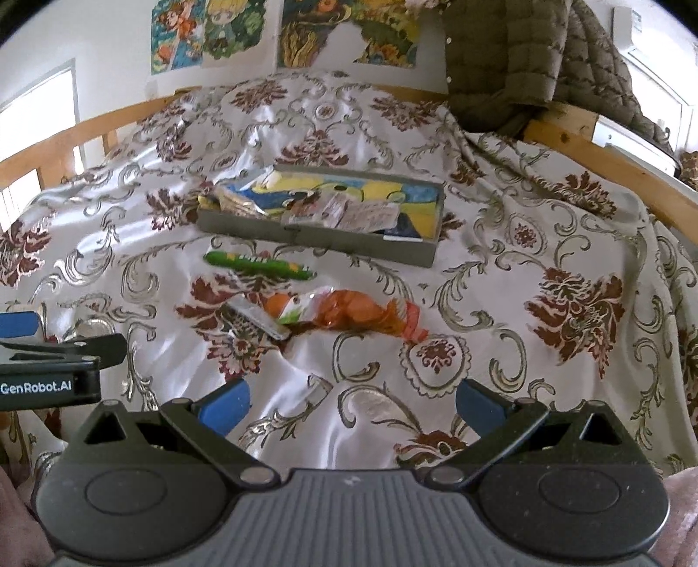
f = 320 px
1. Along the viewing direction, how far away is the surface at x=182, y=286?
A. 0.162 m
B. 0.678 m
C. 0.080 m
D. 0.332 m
D
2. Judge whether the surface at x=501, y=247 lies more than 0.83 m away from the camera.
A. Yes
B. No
B
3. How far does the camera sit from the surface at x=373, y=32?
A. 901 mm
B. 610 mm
A
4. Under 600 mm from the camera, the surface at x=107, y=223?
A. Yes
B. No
A
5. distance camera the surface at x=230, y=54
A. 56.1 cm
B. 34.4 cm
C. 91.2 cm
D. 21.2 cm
C
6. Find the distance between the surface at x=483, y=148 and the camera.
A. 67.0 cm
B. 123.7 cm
A
